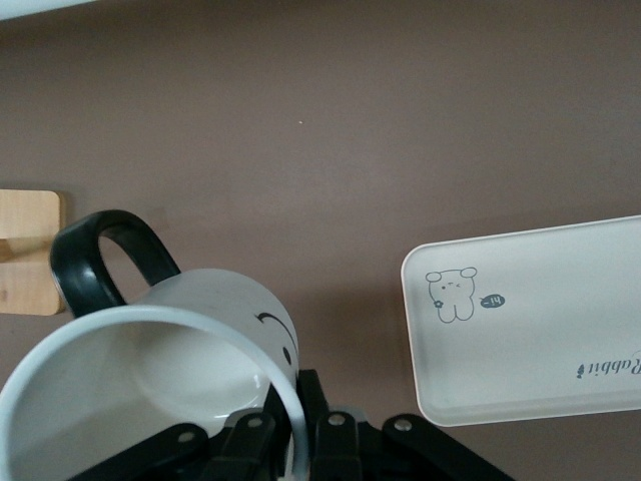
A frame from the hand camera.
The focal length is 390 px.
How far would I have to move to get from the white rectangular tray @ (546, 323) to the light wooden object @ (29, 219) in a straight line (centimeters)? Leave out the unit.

64.9

